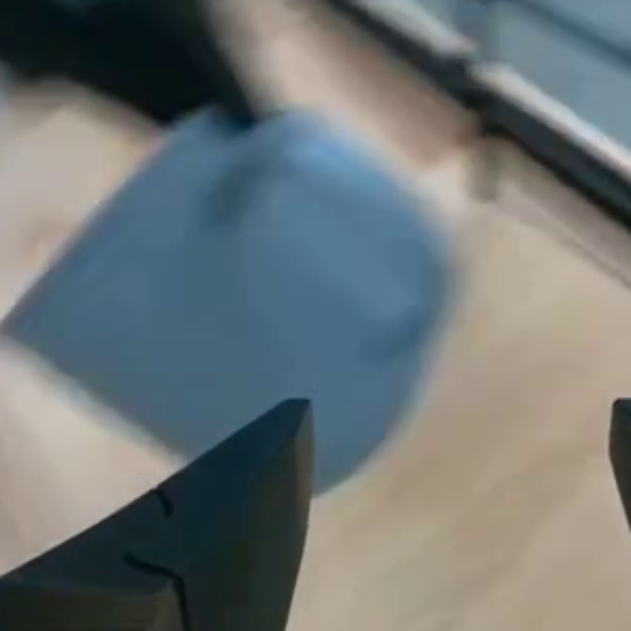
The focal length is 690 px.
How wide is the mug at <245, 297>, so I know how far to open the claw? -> 83 mm
